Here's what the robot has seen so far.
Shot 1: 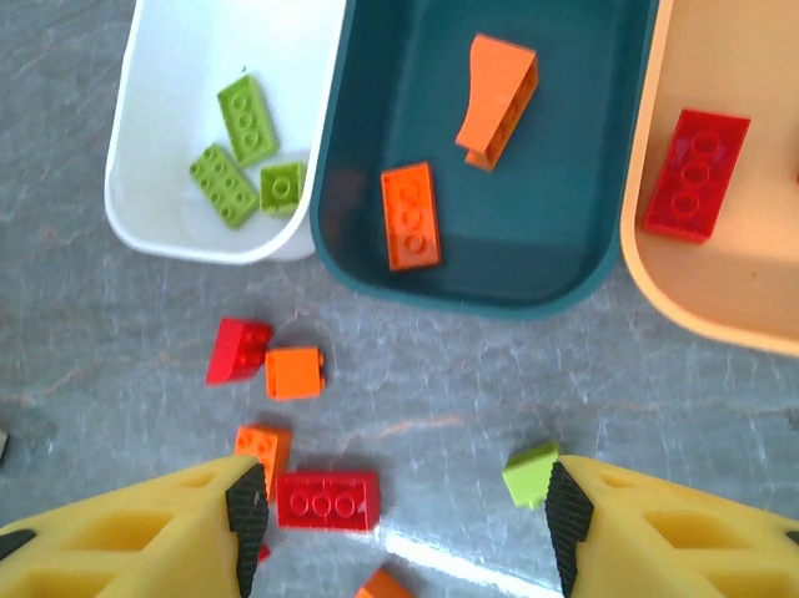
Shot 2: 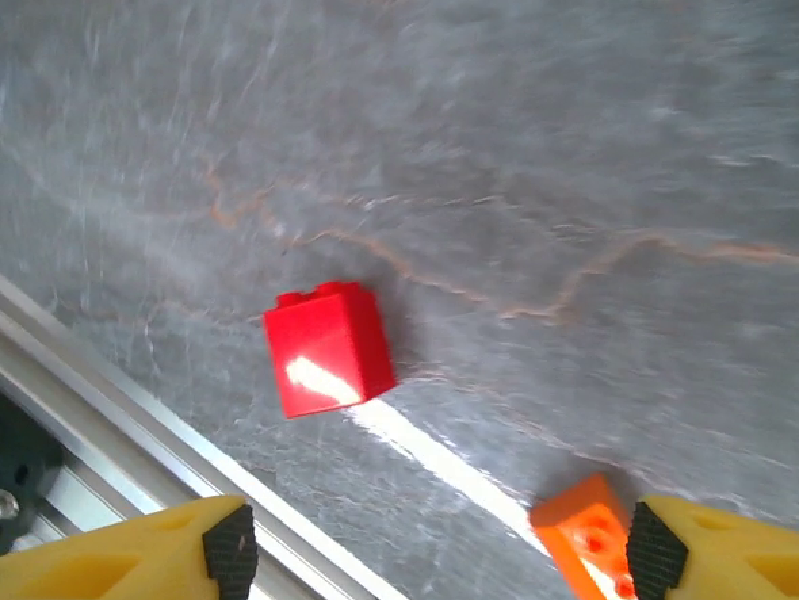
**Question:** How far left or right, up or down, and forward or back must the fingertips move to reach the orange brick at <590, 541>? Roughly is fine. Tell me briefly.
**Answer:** 0.05 m right, 0.06 m down and 0.05 m forward to reach the orange brick at <590, 541>.

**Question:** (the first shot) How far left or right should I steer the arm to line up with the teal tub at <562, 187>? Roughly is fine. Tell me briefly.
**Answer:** Looks like 0.09 m right.

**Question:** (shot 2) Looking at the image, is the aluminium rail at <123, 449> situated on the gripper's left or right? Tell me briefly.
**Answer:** My answer: left.

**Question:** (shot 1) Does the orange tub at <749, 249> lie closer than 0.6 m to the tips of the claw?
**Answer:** yes

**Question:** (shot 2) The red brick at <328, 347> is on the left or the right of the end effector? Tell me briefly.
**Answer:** I'm going with left.

